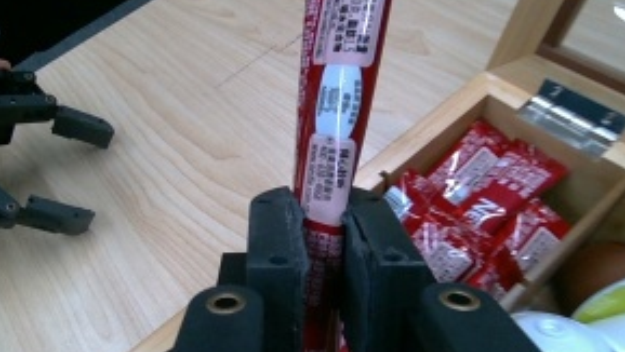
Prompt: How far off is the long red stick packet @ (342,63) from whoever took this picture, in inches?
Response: 3.5 in.

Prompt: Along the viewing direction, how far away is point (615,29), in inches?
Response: 13.8 in.

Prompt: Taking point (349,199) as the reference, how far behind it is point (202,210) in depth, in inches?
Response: 7.9 in.

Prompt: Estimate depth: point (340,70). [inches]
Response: 3.5 in.

